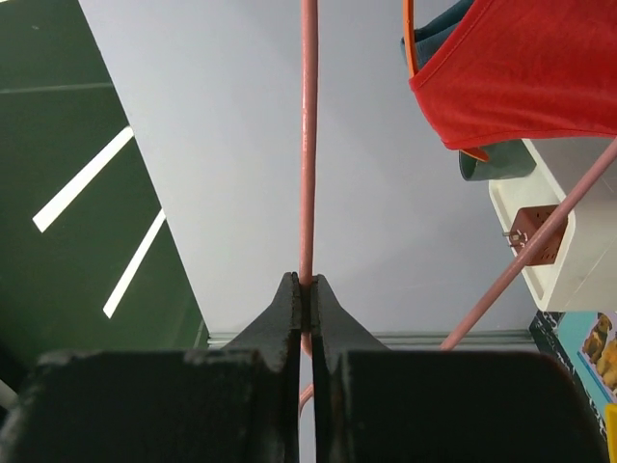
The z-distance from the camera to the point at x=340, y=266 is ninety-four centimetres.
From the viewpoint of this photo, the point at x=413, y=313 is one hundred four centimetres away.
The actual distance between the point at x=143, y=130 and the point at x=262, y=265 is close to forty-one centimetres.
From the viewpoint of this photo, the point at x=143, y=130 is seventy-four centimetres away.
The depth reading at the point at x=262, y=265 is ninety-six centimetres.
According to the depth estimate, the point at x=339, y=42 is sixty-one centimetres from the camera.
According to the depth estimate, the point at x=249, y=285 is one hundred one centimetres from the camera.
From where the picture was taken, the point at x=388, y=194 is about seventy-nine centimetres away.
